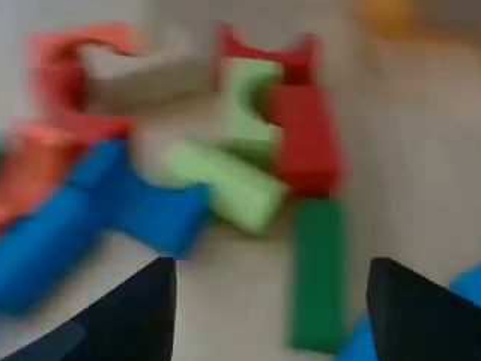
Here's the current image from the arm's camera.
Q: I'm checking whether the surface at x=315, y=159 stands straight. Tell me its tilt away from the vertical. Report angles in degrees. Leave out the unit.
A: 89
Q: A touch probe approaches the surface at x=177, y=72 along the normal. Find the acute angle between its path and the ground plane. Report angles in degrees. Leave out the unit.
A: 4
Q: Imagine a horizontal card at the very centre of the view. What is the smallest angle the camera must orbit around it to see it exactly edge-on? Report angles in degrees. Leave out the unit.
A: 55
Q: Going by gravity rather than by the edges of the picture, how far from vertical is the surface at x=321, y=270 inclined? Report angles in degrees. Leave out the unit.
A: 89
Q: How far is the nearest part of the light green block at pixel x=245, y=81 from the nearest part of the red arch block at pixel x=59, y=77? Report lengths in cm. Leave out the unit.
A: 4.7
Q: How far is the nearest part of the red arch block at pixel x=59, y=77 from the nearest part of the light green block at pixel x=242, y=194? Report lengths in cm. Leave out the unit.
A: 2.3
